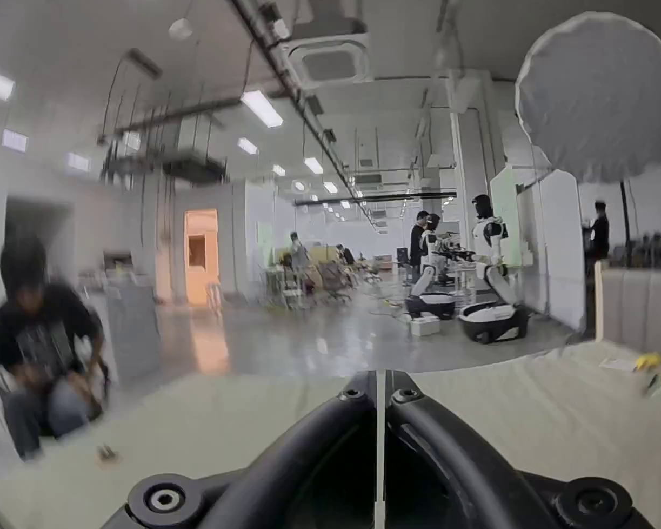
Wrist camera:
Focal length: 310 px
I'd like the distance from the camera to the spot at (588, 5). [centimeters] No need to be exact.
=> 257 centimetres.
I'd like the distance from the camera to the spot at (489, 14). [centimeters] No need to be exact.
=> 367 centimetres.
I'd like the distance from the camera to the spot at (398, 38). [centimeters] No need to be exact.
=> 481 centimetres.
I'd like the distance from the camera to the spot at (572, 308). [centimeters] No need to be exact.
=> 250 centimetres.
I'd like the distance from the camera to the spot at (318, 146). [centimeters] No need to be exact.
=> 780 centimetres.
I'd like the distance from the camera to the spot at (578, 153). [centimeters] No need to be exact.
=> 106 centimetres.
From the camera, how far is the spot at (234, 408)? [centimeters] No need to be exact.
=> 101 centimetres.
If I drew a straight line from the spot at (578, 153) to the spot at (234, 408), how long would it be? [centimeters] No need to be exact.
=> 182 centimetres.
